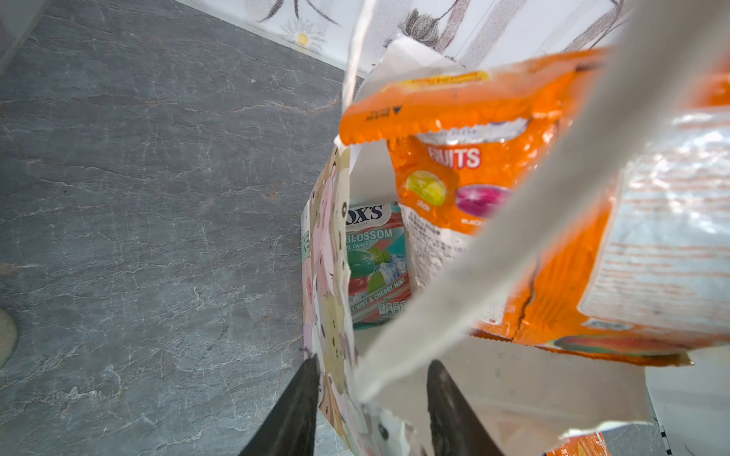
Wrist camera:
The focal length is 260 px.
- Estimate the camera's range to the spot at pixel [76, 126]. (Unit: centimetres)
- 28.0cm.
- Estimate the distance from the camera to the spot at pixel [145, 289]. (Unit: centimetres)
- 26.2cm.
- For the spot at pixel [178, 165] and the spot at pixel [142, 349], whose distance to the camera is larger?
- The spot at pixel [178, 165].
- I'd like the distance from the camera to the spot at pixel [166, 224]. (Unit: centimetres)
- 28.7cm.
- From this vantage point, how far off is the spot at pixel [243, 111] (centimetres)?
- 36.8cm.
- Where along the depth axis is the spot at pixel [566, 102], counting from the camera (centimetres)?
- 6.7cm.
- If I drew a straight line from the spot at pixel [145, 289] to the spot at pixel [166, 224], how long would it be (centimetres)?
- 6.8cm.
